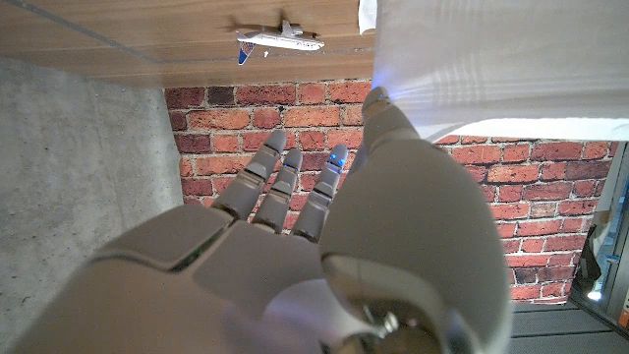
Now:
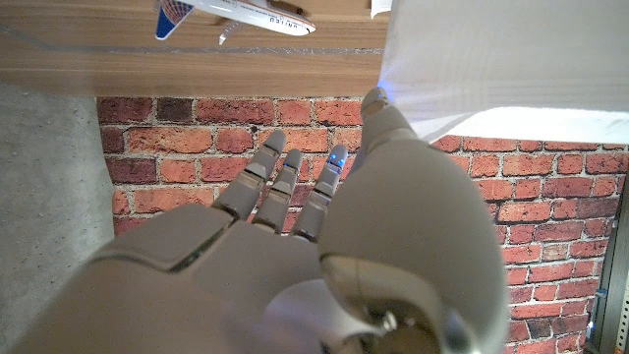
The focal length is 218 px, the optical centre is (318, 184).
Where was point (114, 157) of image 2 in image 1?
[180, 134]
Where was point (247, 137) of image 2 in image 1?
[275, 115]
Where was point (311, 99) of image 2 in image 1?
[325, 82]
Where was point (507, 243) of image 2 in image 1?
[496, 201]
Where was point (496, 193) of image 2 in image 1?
[485, 157]
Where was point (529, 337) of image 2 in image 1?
[515, 282]
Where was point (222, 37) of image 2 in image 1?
[266, 53]
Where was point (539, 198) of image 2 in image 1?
[527, 161]
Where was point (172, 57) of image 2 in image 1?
[229, 61]
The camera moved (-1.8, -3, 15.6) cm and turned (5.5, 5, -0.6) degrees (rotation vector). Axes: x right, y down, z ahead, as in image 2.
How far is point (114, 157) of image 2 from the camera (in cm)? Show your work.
Same point in image 1: (180, 134)
Lens distortion: small
With the camera's turn undone = (180, 134) rotated by (-5.5, -5, 0.6) degrees = (155, 152)
Disparity in x = 155 − 114 = 41 px
Pixels from centre = 155 − 318 = -163 px
Depth = (focal length × move right − pixels from centre × move ahead) ÷ disparity = (218 × (-1.8) − (-163) × 15.6) ÷ 41 = (-392.4 − (-2542.8)) ÷ 41 = 2150.4 ÷ 41 = 52.4 cm
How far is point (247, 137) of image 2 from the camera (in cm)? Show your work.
Same point in image 1: (275, 115)
Lens distortion: small
With the camera's turn undone = (275, 115) rotated by (-5.5, -5, 0.6) degrees = (257, 136)
Disparity in x = 257 − 247 = 10 px
Pixels from centre = 257 − 318 = -61 px
Depth = (focal length × move right − pixels from centre × move ahead) ÷ disparity = (218 × (-1.8) − (-61) × 15.6) ÷ 10 = (-392.4 − (-951.6)) ÷ 10 = 559.2 ÷ 10 = 55.9 cm
